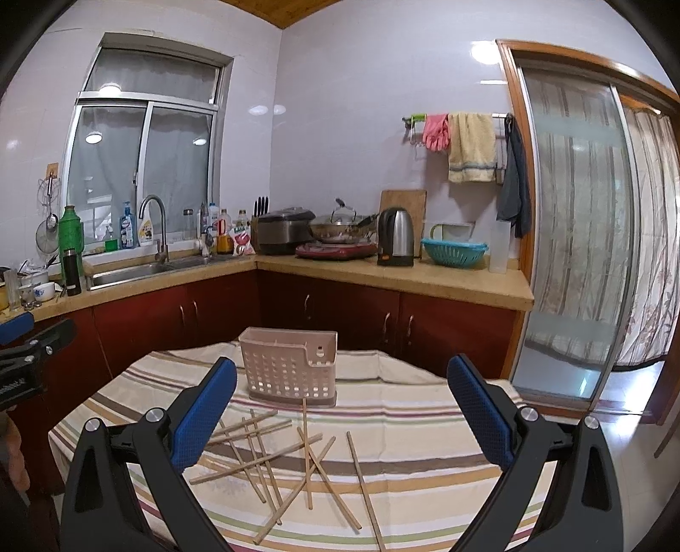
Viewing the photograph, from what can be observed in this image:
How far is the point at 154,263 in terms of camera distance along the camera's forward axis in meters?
1.151

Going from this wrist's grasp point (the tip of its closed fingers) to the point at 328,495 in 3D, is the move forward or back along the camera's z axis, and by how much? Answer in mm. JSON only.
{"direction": "forward", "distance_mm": 156}

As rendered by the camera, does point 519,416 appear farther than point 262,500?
No

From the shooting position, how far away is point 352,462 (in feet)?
1.149

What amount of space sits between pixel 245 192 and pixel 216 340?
3.708 ft

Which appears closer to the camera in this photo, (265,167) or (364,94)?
(364,94)

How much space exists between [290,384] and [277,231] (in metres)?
0.957

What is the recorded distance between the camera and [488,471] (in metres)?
0.290

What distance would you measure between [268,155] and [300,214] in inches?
34.50

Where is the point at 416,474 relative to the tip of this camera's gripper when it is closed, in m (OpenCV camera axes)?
(0.116, 0.256, 0.186)

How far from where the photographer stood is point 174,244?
1.320 metres

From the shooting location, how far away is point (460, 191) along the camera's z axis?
3.735ft

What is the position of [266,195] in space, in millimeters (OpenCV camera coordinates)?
(-574, -698, 1867)

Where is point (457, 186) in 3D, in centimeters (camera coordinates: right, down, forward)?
(57.9, -49.9, 114.1)

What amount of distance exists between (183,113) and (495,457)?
7.118 feet

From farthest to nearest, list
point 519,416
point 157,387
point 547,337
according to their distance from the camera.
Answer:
1. point 547,337
2. point 157,387
3. point 519,416

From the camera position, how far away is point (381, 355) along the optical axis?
73.5 cm

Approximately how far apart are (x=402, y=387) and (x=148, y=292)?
903 millimetres

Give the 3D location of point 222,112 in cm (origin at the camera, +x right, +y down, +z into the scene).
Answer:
(-85.0, -124.2, 141.7)

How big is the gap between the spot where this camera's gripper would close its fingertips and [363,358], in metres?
0.617

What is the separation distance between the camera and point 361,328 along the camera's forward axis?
93.1 cm

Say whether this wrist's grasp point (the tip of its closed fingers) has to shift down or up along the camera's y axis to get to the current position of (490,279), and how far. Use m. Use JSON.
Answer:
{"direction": "up", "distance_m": 0.061}

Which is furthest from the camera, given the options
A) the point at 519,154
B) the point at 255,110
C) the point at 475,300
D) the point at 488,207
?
the point at 255,110

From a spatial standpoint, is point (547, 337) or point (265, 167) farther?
point (265, 167)

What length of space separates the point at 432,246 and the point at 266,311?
32.47 inches

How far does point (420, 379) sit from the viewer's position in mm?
637

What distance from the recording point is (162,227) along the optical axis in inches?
44.95
